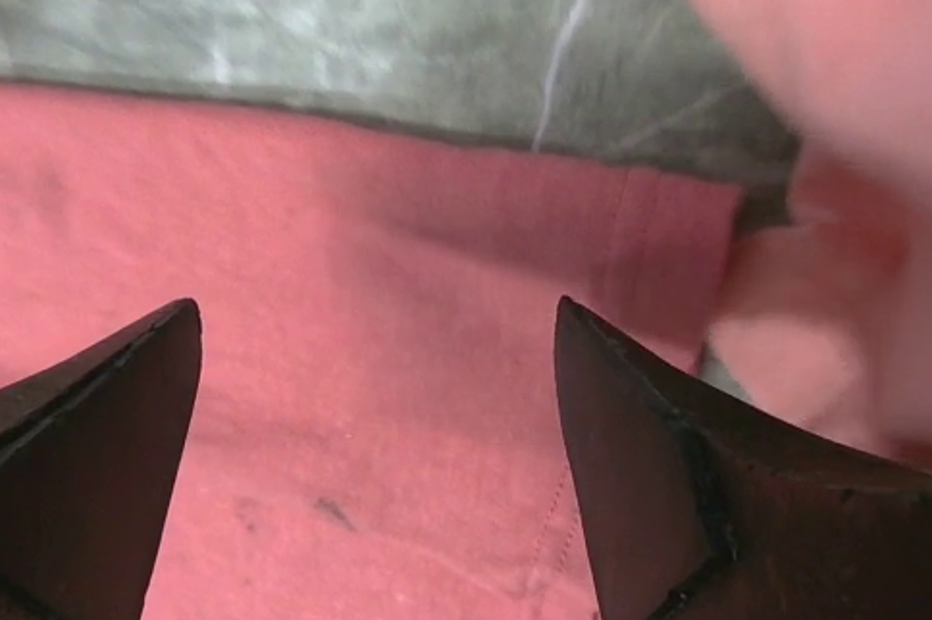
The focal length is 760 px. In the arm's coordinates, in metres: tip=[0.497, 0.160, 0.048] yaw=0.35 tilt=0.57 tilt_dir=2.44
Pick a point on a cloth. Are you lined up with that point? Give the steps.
Cloth: pixel (374, 524)
Going straight down, the gripper lands at: (422, 251)
Error right in the image ≈ -0.014 m
Error up in the image ≈ -0.088 m
Image right, in the arm's axes = (cos(yaw), sin(yaw)) = (cos(0.35), sin(0.35)) = (0.939, 0.343)
Image up, in the arm's axes = (-sin(yaw), cos(yaw)) = (-0.343, 0.939)
Move = error right × image right + error up × image up = -0.014 × (0.939, 0.343) + (-0.088) × (-0.343, 0.939) = (0.017, -0.087) m
Target = tip + move = (0.497, 0.160) + (0.017, -0.087) = (0.514, 0.073) m
Distance to move = √(0.017² + (-0.087)²) = 0.089 m
Lined up (within 0.02 m)? 0.089 ≥ 0.02, so no
